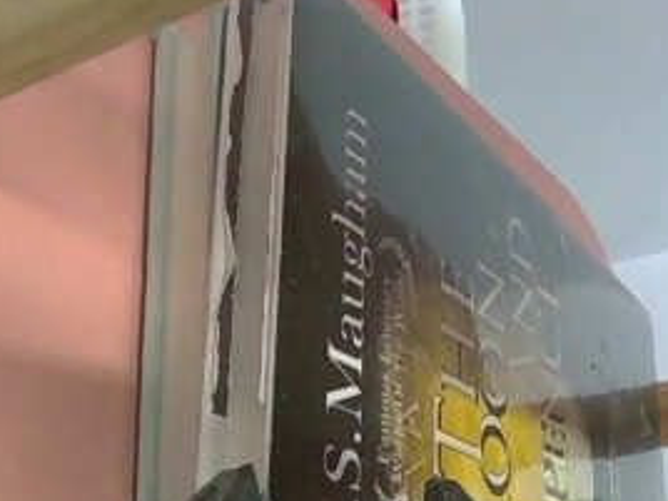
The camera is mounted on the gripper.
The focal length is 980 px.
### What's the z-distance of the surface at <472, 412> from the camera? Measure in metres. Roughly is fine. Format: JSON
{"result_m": 0.21}

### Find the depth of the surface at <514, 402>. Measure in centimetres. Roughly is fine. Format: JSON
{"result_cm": 23}

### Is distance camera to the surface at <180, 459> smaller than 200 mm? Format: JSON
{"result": true}

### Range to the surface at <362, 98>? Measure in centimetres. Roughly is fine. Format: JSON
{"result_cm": 21}

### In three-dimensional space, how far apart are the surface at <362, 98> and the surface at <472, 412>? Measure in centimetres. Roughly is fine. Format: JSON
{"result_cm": 7}

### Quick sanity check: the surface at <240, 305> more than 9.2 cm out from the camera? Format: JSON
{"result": true}

